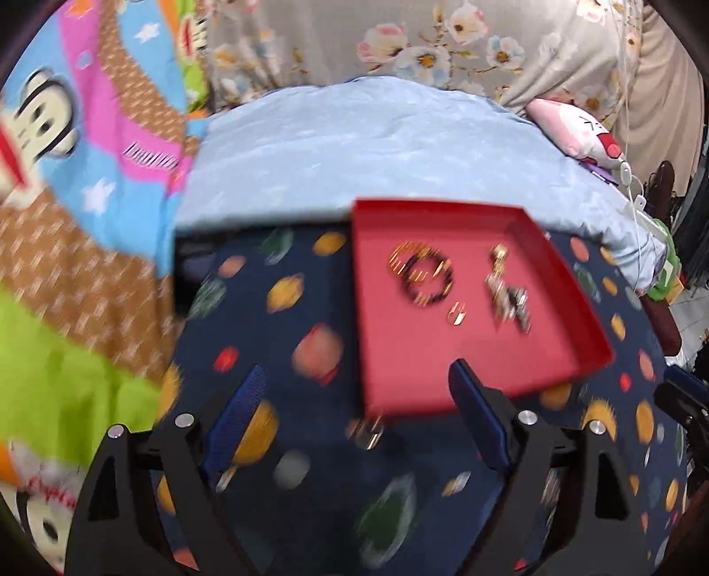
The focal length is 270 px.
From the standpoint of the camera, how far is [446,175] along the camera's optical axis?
393 mm

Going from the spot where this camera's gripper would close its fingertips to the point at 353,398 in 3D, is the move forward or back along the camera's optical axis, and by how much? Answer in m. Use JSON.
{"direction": "forward", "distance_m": 0.079}

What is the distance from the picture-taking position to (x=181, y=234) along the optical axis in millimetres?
322

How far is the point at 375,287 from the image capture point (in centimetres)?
28.4

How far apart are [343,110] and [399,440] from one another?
769 millimetres

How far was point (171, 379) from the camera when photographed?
8.32 inches

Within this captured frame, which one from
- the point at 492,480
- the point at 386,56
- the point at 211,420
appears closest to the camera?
the point at 211,420

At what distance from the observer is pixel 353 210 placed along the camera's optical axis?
0.971 ft

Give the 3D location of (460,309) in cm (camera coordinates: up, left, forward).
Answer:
(-2.2, -10.9, 26.7)

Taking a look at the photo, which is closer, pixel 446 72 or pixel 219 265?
pixel 219 265

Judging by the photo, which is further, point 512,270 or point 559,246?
point 559,246

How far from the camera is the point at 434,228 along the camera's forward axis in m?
0.34

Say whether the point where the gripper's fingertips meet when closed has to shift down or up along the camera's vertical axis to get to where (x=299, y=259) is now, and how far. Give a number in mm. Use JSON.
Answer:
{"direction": "up", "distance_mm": 69}

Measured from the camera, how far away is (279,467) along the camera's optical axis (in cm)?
16.9

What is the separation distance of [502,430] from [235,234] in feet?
1.23

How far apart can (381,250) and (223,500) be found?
0.31 meters

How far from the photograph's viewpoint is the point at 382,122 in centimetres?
57.3

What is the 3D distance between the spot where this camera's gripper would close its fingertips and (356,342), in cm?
11.6

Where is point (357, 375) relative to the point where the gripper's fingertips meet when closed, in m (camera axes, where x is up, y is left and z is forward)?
(-0.039, -0.003, 0.093)

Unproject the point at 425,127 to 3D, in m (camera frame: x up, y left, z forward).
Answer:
(0.395, -0.174, 0.570)

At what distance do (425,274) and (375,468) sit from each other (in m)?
0.20

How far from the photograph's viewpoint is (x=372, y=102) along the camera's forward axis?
728 mm

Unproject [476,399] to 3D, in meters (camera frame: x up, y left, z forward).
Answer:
(-0.039, -0.043, 0.084)

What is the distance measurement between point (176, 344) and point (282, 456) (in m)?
0.16

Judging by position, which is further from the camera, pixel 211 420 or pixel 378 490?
pixel 378 490

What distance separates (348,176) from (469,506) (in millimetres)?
415

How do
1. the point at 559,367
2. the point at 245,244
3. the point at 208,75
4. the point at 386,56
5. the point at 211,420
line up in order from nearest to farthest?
the point at 211,420
the point at 559,367
the point at 245,244
the point at 208,75
the point at 386,56
